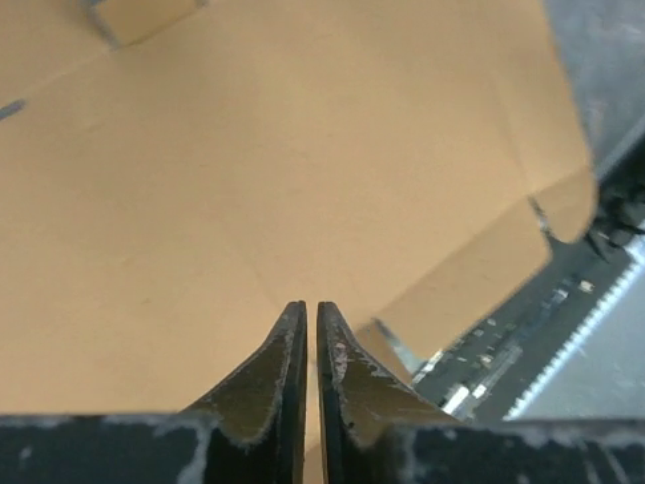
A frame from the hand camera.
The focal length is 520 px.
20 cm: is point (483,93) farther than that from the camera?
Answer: Yes.
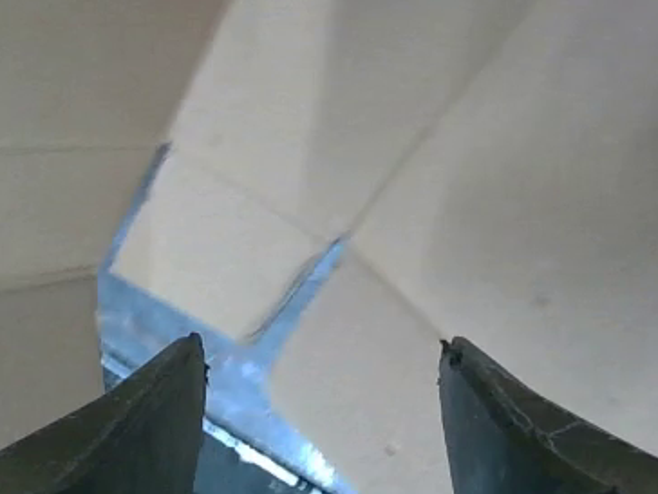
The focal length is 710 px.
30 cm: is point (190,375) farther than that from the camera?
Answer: No.
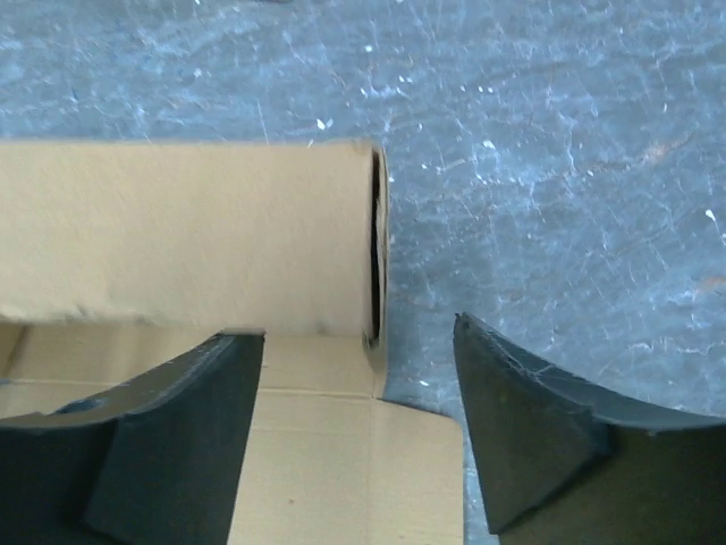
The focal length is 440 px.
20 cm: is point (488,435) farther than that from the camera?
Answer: No.
